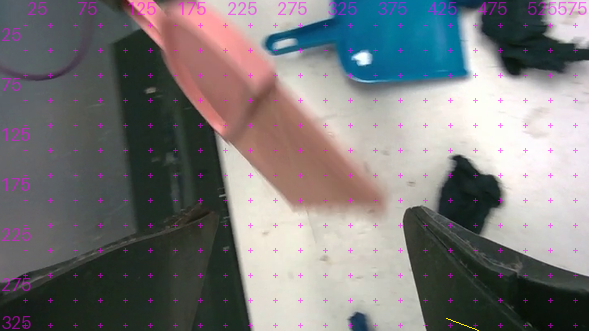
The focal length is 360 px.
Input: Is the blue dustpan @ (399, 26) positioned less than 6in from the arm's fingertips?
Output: No
